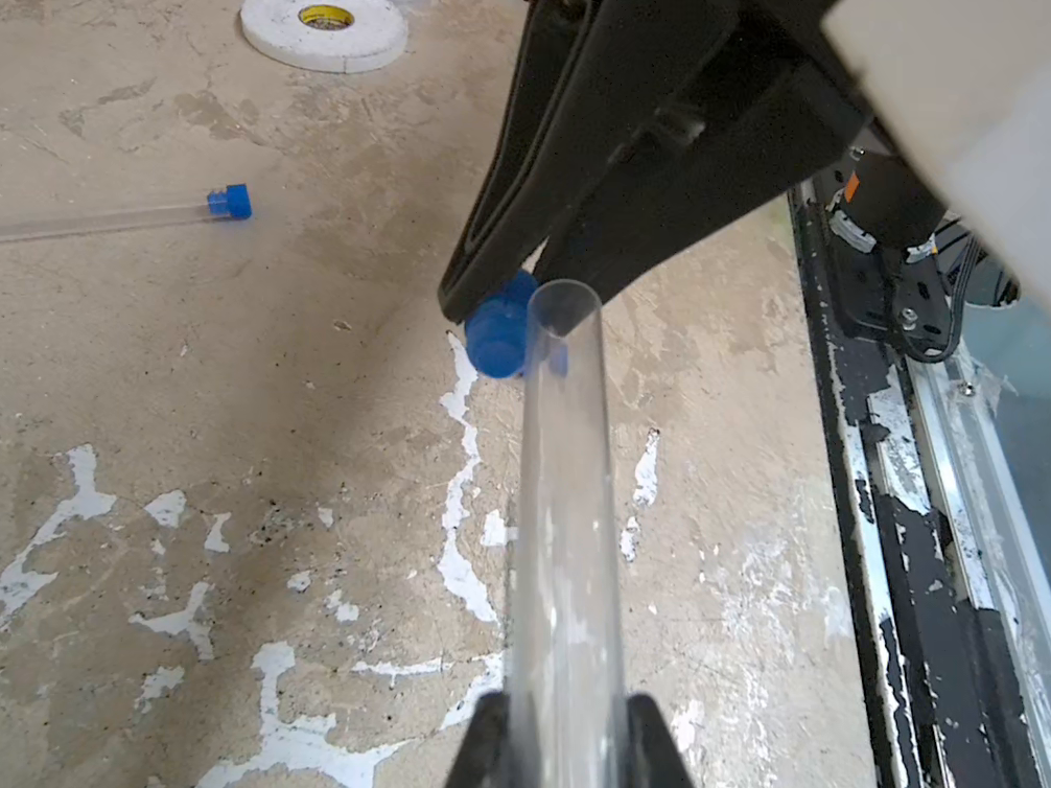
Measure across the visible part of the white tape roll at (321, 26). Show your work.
True span ≈ 12.0 cm
Opposite edges: (241, 16), (405, 37)
Apparent span = √((405 − 241)² + (37 − 16)²) = 165 px
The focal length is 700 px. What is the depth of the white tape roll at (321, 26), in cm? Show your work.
Distance = focal length × true span / apparent span = 700 × 12.0 / 165 = 50.9 cm
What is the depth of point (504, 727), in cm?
8.1
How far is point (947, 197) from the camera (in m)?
0.06
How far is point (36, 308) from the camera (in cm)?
32.3
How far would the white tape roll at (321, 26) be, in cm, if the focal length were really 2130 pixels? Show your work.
Distance = focal length × true span / apparent span = 2130 × 12.0 / 165 = 154.9 cm
